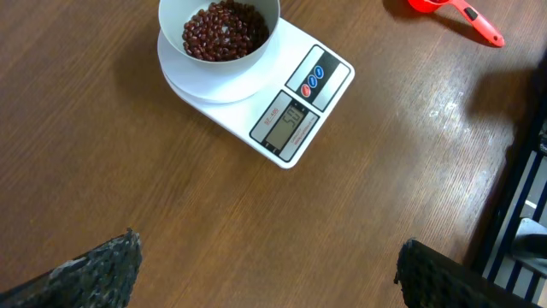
In this picture, the scoop near (483,27) is left of the gripper or right?
Right
In this picture, the scale near (291,107) is left of the gripper or right?
Right
how far till the fingertips are even with the scale near (291,107)
A rough figure will do.
24 cm
Which direction along the image's vertical axis must the gripper shift to point at the scoop near (483,27)?
Up
